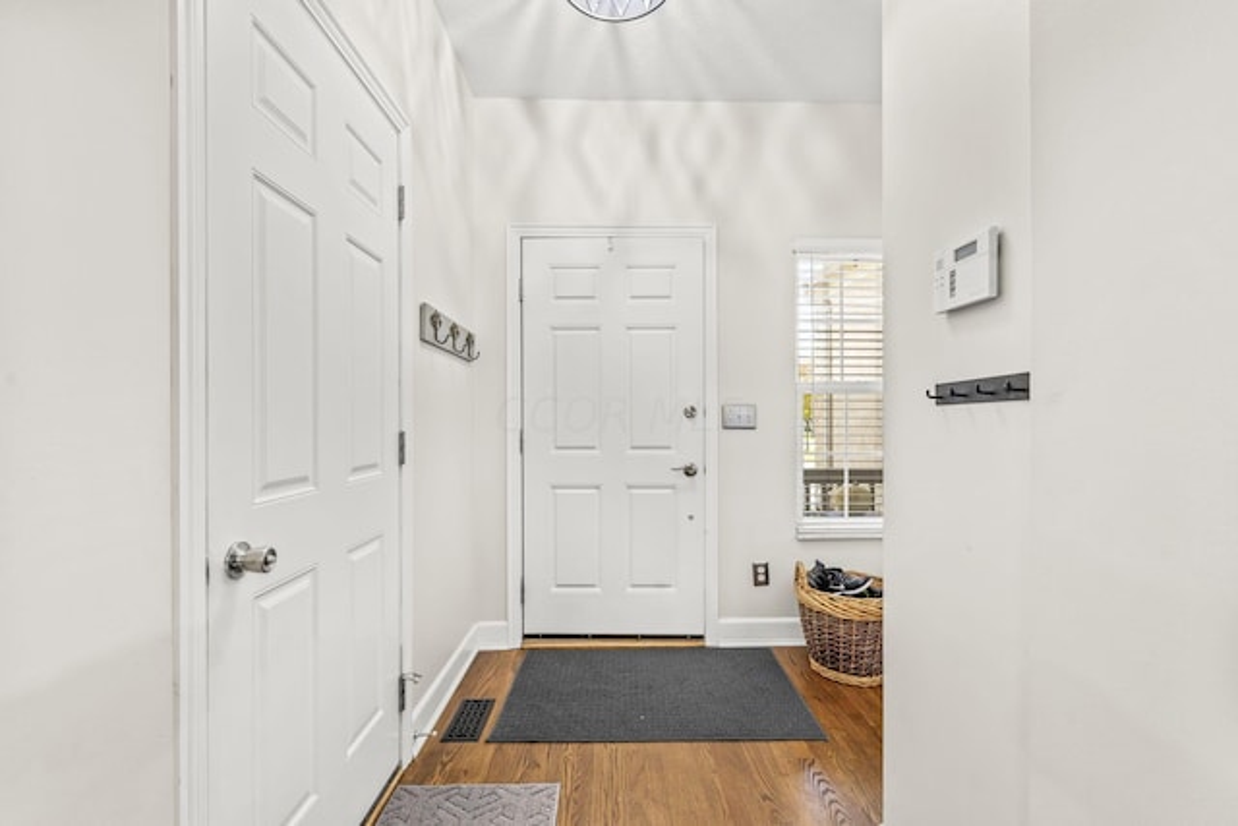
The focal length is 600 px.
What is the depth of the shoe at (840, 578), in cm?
278.3
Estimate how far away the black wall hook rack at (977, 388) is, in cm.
110.2
